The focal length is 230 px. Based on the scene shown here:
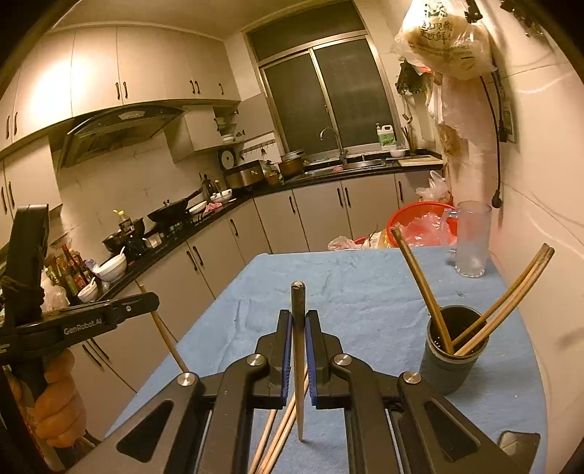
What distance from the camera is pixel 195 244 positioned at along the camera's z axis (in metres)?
1.211

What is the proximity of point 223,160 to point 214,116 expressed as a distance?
18.26 inches

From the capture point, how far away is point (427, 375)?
22.1 centimetres

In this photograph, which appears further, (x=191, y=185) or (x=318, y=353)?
(x=191, y=185)

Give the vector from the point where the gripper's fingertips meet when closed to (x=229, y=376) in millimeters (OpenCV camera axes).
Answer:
(-24, 5, -61)

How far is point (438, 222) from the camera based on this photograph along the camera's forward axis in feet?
2.299

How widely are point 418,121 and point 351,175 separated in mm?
776

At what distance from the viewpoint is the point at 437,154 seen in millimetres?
1144

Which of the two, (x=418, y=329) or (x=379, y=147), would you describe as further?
(x=379, y=147)

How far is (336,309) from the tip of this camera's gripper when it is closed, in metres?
0.312

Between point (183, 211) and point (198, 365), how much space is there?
1260mm

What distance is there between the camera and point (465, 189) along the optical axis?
76.9cm

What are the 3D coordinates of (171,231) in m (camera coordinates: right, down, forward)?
(-0.749, -0.159, 1.203)

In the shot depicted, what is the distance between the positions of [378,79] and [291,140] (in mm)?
1043

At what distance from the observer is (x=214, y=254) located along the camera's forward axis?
1344 mm

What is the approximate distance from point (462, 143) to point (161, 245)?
152.5 centimetres

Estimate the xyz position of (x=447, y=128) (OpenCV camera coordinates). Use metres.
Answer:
(0.662, -0.561, 0.684)

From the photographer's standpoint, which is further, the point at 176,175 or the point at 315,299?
the point at 176,175

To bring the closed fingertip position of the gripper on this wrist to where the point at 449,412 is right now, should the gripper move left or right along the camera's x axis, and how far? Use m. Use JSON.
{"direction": "right", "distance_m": 0.047}

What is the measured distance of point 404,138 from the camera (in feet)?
4.910

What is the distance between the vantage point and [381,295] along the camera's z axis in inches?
16.50

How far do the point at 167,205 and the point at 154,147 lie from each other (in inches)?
24.83

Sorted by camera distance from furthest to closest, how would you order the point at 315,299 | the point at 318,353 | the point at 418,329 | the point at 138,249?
the point at 138,249 → the point at 315,299 → the point at 418,329 → the point at 318,353

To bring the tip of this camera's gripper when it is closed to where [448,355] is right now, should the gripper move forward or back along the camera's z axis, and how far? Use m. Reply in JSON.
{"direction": "forward", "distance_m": 0.046}

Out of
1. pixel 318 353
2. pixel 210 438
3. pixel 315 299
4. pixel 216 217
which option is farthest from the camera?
pixel 216 217

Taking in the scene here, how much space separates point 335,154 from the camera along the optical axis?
1.899m

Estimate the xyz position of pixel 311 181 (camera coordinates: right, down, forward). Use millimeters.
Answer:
(110, -526, 1485)
